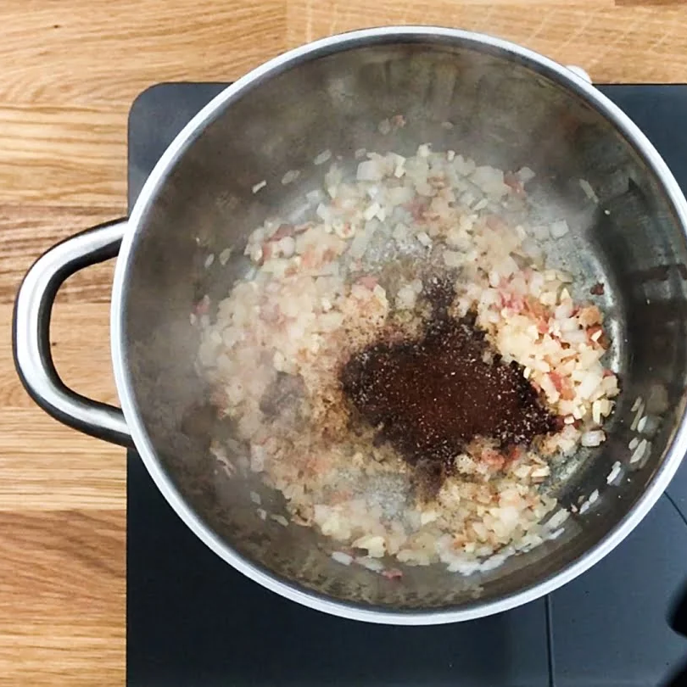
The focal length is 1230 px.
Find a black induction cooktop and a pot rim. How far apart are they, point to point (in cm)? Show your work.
Black induction cooktop: at (532, 640), depth ≈ 57.6 cm
Pot rim: at (623, 129), depth ≈ 49.6 cm
Offset across the image ≈ 22.7 cm
Depth offset = 57.6 - 49.6 = 8.0 cm
Straight-line distance = √(offset across the image² + depth offset²) = √(22.7² + 8.0²) = 24.1 cm
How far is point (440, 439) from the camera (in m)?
0.586
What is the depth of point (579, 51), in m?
0.616
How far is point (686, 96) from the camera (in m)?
0.584
